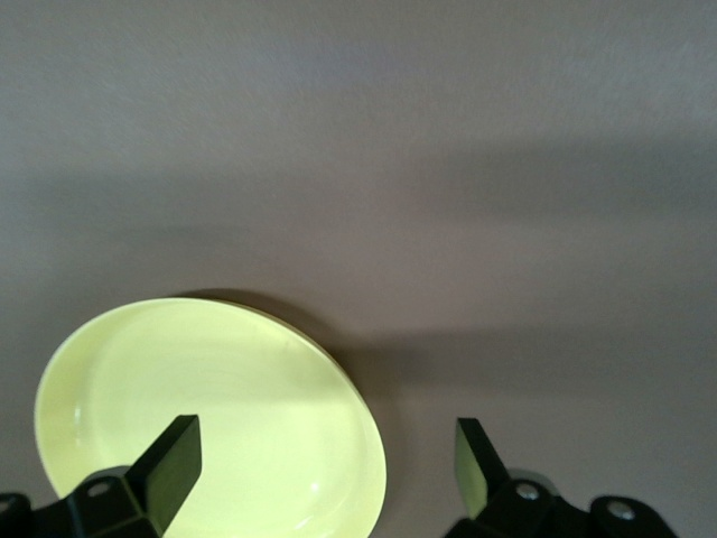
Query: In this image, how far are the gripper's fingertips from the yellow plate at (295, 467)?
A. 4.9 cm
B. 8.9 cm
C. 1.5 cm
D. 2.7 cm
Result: B
